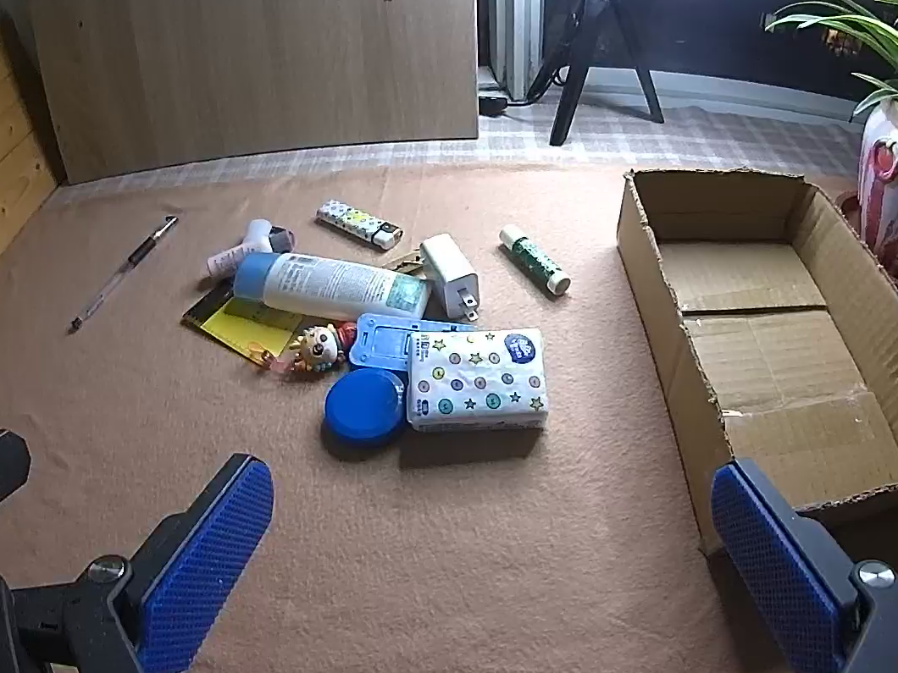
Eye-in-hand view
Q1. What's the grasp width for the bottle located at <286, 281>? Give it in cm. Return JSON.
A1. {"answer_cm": 4.2}

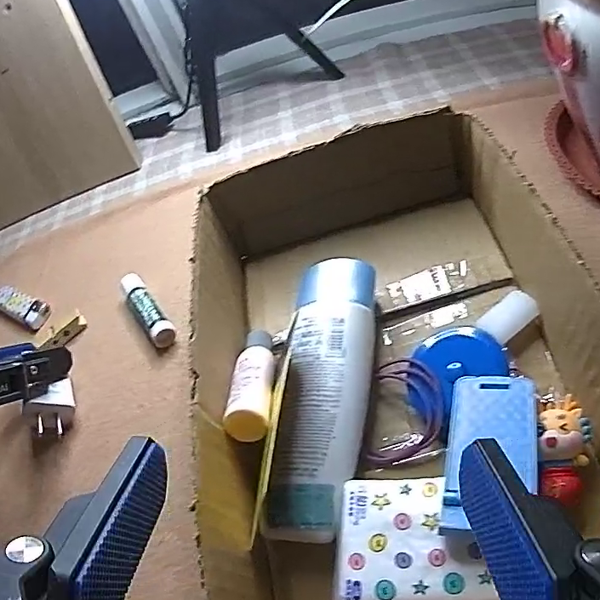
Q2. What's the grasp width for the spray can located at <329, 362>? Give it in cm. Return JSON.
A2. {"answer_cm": 3.8}

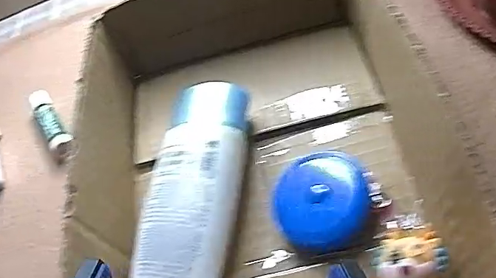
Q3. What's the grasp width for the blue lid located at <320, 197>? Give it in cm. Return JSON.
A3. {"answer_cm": 4.7}

